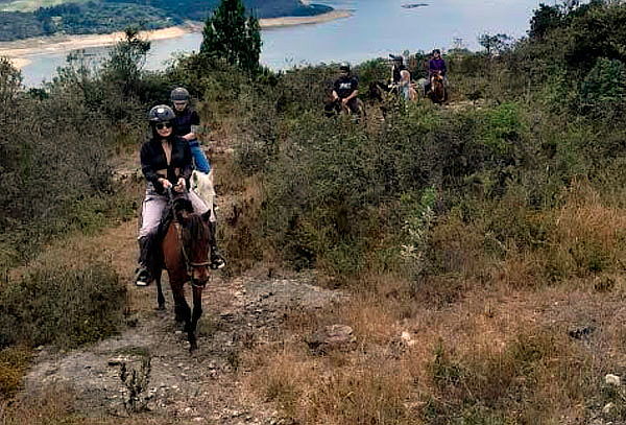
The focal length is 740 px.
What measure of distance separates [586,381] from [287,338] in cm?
294

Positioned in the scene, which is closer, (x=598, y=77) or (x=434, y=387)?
(x=434, y=387)

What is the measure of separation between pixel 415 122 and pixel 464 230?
2324 mm

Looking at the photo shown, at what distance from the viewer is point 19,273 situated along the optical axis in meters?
9.49

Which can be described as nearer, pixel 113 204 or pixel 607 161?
pixel 607 161

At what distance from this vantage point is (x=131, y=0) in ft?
156

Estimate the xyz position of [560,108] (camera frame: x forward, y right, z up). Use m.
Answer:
(11.87, 3.98, 1.67)

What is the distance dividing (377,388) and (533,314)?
2.16 m

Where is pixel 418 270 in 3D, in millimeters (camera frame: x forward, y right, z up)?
(8352, 1196, -660)

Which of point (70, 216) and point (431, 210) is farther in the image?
point (70, 216)

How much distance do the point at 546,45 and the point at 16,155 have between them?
12849 millimetres

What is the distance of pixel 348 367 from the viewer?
658 centimetres

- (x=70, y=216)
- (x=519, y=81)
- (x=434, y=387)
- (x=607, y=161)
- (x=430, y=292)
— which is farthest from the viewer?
(x=519, y=81)

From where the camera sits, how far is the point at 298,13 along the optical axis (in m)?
43.2

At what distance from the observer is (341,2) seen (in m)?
55.5

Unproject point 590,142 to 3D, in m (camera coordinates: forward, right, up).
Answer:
(10.60, 3.97, 1.00)

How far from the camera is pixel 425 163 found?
10.4m

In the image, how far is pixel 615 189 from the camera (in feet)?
31.1

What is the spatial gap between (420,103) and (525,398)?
6.62 metres

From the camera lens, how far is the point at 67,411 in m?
6.09

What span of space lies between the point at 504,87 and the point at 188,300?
10.2 m

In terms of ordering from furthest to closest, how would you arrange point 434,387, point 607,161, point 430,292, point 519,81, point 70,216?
point 519,81 → point 70,216 → point 607,161 → point 430,292 → point 434,387

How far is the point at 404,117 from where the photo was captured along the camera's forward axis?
11.0 metres
